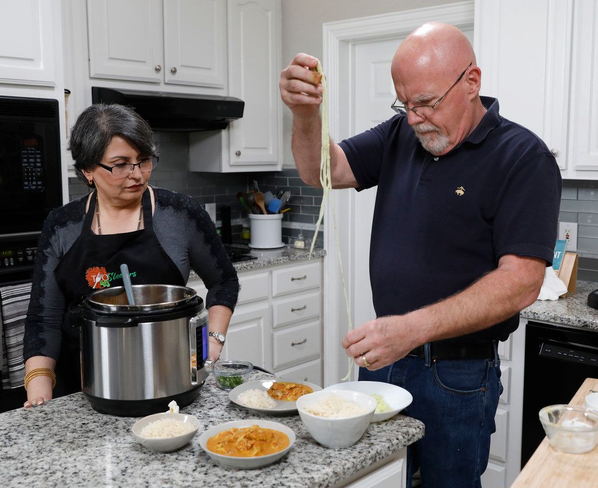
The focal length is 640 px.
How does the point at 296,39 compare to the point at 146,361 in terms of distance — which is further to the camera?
the point at 296,39

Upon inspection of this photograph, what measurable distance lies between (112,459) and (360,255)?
2.88 metres

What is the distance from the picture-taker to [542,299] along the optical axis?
109 inches

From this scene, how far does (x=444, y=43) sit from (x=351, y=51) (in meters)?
2.33

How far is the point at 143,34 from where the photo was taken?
330 cm

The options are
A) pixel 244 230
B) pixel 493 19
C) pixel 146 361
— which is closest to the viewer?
pixel 146 361

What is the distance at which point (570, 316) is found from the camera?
2541 mm

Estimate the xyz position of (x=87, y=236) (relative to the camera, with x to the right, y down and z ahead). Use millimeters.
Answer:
(-574, -20, 1735)

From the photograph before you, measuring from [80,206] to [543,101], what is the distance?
79.4 inches

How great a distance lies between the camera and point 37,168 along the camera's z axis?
2.52 metres

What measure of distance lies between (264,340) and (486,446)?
2.05 m

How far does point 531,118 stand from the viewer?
2.83m

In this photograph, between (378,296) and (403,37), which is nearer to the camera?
(378,296)

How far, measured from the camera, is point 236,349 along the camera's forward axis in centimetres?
349

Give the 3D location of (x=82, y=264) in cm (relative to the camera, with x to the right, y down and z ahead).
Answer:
(-58, 6, 173)

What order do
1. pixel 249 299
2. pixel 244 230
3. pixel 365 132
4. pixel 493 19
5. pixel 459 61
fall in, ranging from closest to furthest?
pixel 459 61, pixel 365 132, pixel 493 19, pixel 249 299, pixel 244 230

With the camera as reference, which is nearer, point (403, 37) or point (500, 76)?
point (500, 76)

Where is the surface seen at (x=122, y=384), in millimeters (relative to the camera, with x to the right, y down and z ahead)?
(-385, 307, 1394)

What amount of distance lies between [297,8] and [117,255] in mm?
2728

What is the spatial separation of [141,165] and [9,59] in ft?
3.40

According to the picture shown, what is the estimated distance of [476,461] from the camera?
5.70 ft

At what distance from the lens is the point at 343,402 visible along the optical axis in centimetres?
133

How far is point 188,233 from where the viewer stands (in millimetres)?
1824
